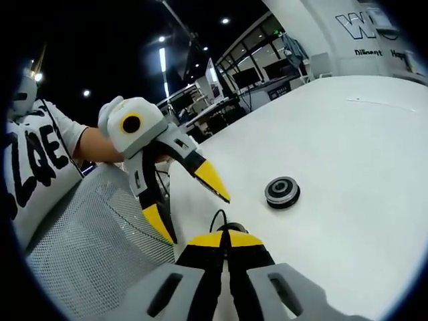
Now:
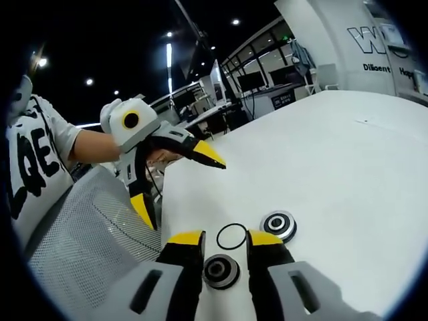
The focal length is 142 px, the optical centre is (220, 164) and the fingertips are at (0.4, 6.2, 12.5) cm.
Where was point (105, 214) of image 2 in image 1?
[115, 208]
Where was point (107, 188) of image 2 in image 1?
[115, 183]
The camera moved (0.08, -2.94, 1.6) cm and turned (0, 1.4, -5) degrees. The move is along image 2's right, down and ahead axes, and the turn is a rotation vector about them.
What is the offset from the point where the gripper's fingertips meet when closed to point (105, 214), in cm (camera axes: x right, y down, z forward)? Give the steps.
Match in image 1: (115, 208)
Lens distortion: too large to triangulate
Depth ≈ 17.4 cm
Right of the camera ≈ -19.9 cm
Down from the camera ≈ 8.6 cm
From the fingertips = (right, down, depth) - fingertips = (-19.9, 8.6, 17.4) - (0.4, 6.2, 12.5) = (-20.3, 2.4, 4.9) cm
Is that point where the fingertips would close? no
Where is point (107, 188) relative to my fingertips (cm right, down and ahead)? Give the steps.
Match in image 1: (115, 183)
Lens distortion: too large to triangulate
Depth ≈ 21.7 cm
Right of the camera ≈ -23.1 cm
Down from the camera ≈ 4.8 cm
From the fingertips = (right, down, depth) - fingertips = (-23.1, 4.8, 21.7) - (0.4, 6.2, 12.5) = (-23.5, -1.4, 9.2) cm
Is that point where the fingertips would close? no
